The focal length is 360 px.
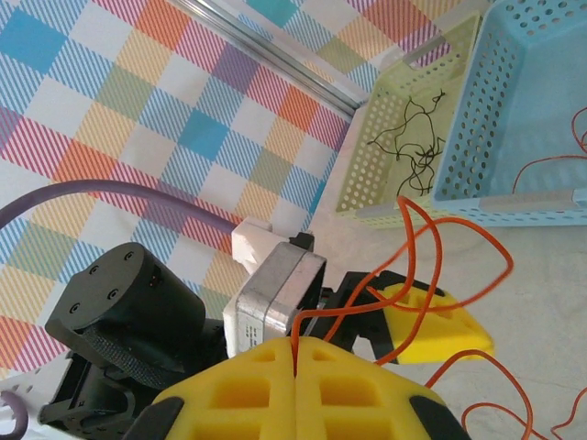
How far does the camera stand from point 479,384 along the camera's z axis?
0.358 m

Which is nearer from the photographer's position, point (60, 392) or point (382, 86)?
point (60, 392)

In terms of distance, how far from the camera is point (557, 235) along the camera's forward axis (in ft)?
1.159

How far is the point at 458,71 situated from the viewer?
0.571 meters

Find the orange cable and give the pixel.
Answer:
(438, 247)

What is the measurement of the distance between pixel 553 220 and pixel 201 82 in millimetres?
697

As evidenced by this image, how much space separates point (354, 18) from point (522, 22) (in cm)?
29.0

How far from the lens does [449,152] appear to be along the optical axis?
1.361 feet

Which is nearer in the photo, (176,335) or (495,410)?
(176,335)

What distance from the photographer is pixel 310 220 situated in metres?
0.906

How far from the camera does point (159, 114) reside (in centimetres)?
75.0

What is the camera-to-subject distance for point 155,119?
29.38 inches

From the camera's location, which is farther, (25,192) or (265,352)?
(25,192)

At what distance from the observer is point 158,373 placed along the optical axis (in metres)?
0.202

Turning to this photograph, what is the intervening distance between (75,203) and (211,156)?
0.284m

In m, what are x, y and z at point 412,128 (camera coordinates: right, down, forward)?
(0.217, -0.163, 0.633)

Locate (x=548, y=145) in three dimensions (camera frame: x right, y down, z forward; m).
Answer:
(0.289, -0.085, 0.399)

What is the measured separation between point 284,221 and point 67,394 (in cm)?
65.3
